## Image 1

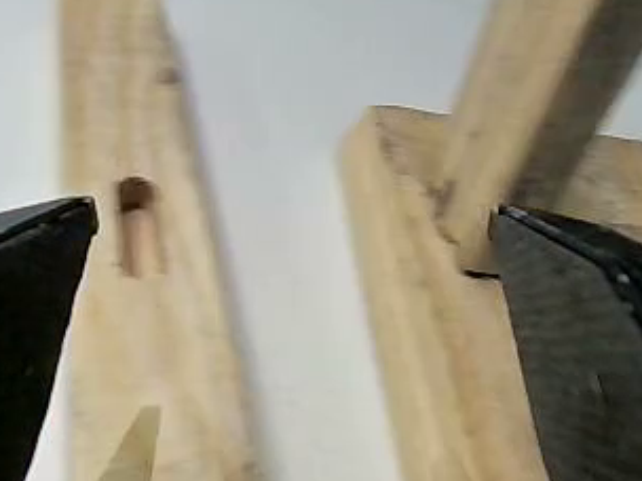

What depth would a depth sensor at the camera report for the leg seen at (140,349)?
Approximately 13.7 cm
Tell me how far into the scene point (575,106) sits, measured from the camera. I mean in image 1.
Approximately 14.5 cm
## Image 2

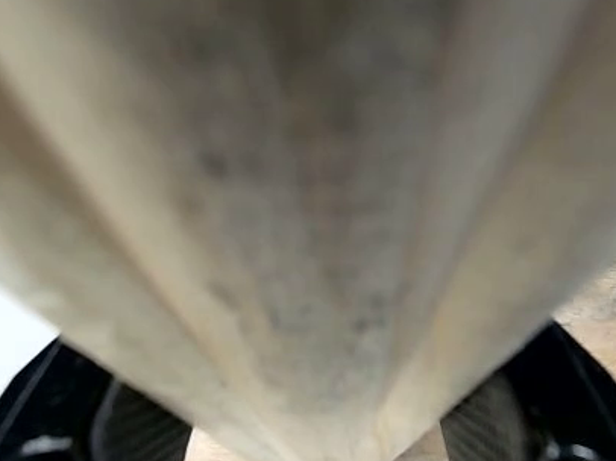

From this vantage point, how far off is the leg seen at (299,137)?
Approximately 3.8 cm
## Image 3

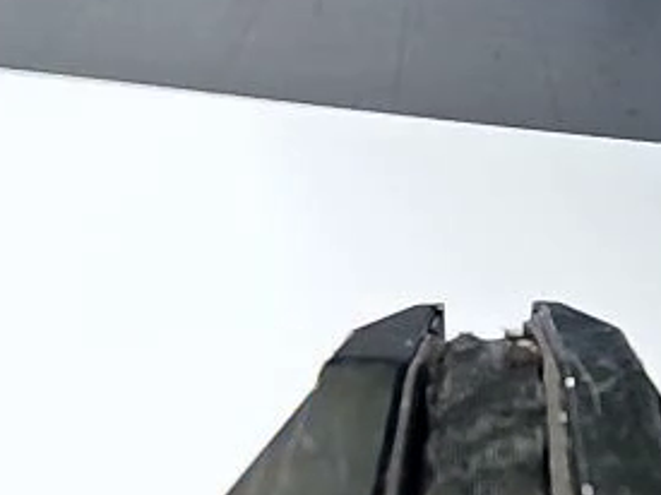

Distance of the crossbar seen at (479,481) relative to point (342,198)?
Approximately 33.4 cm
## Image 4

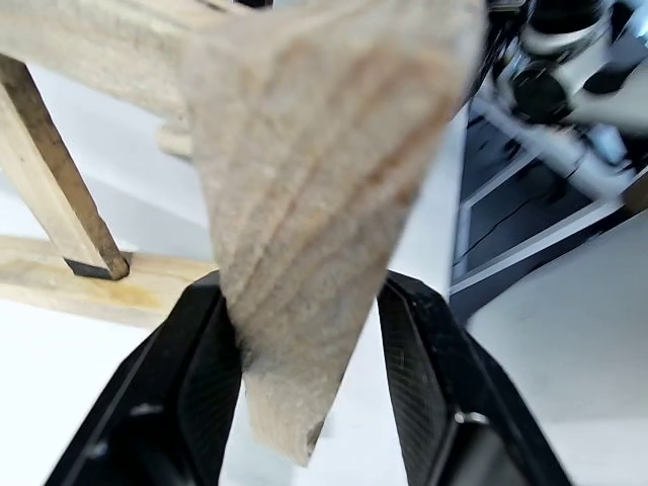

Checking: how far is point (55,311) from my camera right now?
Approximately 19.9 cm
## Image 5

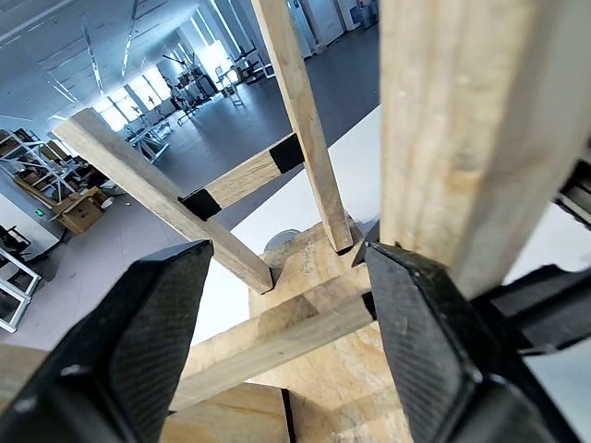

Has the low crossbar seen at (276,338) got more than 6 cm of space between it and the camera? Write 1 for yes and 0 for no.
1
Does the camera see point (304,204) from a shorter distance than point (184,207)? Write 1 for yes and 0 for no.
0
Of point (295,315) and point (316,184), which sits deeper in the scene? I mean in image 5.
Point (316,184)
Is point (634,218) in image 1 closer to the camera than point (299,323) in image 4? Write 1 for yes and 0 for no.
0
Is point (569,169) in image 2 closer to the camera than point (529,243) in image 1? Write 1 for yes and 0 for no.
1
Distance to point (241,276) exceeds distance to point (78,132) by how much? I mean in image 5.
Approximately 10.0 cm
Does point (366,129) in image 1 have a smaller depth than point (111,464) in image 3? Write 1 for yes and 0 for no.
1
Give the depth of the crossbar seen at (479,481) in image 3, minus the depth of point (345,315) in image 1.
-11.9 cm
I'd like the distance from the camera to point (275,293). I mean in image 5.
Approximately 28.7 cm
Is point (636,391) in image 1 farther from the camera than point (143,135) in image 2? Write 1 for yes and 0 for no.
1
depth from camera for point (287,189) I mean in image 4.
Approximately 5.3 cm
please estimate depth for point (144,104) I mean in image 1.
Approximately 17.7 cm
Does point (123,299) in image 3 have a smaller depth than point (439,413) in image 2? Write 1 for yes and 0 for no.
0
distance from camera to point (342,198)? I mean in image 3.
Approximately 39.6 cm
